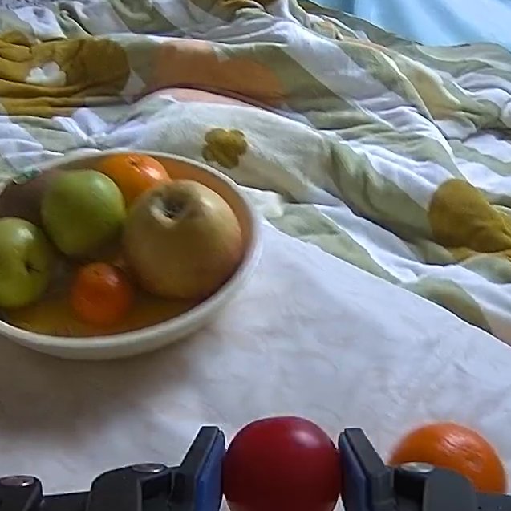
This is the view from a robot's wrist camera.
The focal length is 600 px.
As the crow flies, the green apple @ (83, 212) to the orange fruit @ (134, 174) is 5.7 cm.
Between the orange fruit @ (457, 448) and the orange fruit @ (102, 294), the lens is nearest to the orange fruit @ (457, 448).
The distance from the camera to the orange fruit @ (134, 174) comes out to 37.4 cm.
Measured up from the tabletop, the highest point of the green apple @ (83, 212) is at 6.6 cm.
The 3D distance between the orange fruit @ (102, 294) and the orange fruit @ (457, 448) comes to 20.1 cm.
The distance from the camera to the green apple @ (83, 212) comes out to 32.9 cm.
